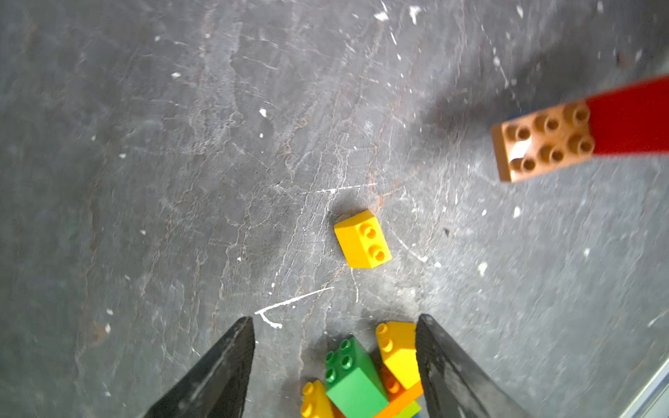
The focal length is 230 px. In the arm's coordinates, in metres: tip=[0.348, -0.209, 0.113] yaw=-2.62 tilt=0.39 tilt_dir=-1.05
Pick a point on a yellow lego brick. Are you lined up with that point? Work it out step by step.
Yellow lego brick: pixel (359, 232)
Spot straight below the gripper: (333, 255)
Error right in the picture: about 0.018 m
Error up in the picture: about 0.023 m
Picture right, in the arm's axes = (cos(yaw), sin(yaw)) = (cos(-2.62), sin(-2.62)) = (-0.867, -0.498)
Picture up, in the arm's axes = (-sin(yaw), cos(yaw)) = (0.498, -0.867)
Move = error right * picture right + error up * picture up = 0.018 * (-0.867, -0.498) + 0.023 * (0.498, -0.867) = (-0.004, -0.029) m
New position = tip + move = (0.348, -0.209) + (-0.004, -0.029) = (0.344, -0.238) m
Length of the move = sqrt((-0.004)^2 + (-0.029)^2) = 0.029 m
Lined up (within 0.02 m)? 0.029 >= 0.02, so no
